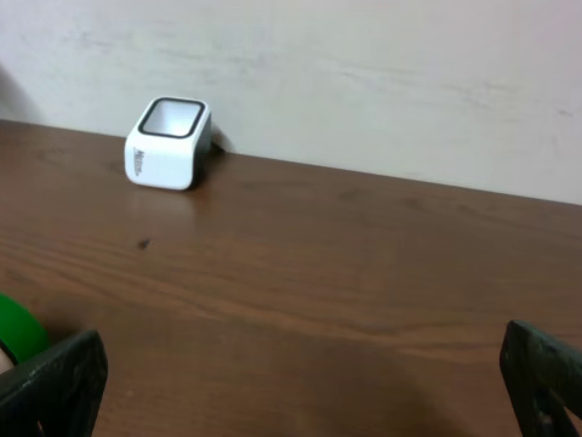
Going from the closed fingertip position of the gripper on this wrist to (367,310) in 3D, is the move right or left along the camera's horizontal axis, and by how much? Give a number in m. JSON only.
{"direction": "right", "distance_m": 0.067}

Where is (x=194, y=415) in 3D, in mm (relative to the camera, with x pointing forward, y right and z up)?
(251, -61, -126)

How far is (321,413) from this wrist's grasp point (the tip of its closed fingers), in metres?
0.190

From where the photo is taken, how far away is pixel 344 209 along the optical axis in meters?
0.502

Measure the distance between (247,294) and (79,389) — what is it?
0.270 meters

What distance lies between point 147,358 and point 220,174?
32.0 centimetres

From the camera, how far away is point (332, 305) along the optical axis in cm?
34.9

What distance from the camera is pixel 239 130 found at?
0.609 meters

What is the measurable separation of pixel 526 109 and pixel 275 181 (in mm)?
355

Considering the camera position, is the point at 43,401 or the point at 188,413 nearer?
the point at 43,401

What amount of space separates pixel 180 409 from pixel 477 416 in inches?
7.84

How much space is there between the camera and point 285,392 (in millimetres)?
270

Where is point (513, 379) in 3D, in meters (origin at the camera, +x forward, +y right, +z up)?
(0.090, 0.052, -0.037)

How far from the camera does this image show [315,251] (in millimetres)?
417

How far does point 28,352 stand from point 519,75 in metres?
0.593

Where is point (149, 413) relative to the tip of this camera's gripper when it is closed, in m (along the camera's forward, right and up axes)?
(0.155, -0.091, -0.089)

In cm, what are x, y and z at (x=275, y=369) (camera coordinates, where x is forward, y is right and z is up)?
(28.6, -1.1, -11.0)

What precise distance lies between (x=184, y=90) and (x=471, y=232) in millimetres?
449

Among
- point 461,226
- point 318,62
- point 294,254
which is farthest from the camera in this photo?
point 318,62

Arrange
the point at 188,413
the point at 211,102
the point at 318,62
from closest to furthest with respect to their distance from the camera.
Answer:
the point at 188,413 < the point at 318,62 < the point at 211,102

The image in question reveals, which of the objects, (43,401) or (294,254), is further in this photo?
(294,254)

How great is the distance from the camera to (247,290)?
14.00 inches

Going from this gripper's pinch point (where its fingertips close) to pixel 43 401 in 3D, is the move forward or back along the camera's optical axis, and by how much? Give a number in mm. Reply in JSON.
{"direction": "back", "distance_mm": 22}

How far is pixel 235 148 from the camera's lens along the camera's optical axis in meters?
0.625

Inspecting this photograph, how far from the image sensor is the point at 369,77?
1.764ft

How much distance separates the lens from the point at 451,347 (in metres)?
0.317

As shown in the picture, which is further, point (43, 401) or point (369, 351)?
point (369, 351)
